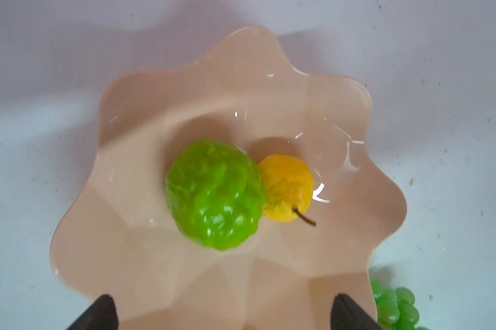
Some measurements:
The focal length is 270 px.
Prompt: Tell me if the fingertips are on the left or right side of the yellow lemon-like fruit at (285, 172) as seen in the image.
Response: left

Prompt: From the gripper's fingertips, which is farther away: the fruit bowl at (225, 315) or the bumpy green ball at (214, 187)?
Response: fruit bowl

Prompt: Relative to the photo, should the yellow lemon-like fruit at (285, 172) be pushed down or up so it arrives at the fruit bowl at (225, 315)?
Response: down

